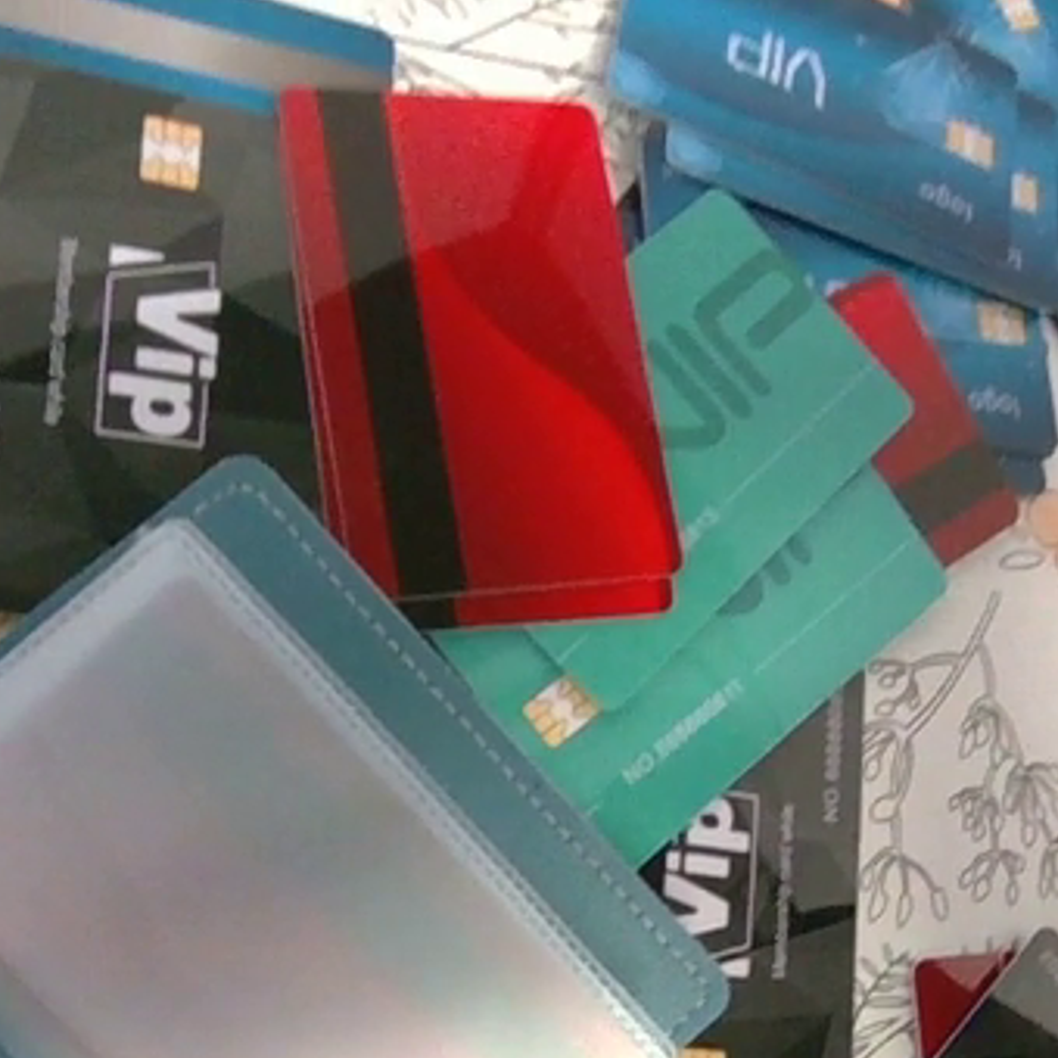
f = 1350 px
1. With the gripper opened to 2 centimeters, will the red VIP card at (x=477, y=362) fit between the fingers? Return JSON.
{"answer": false}
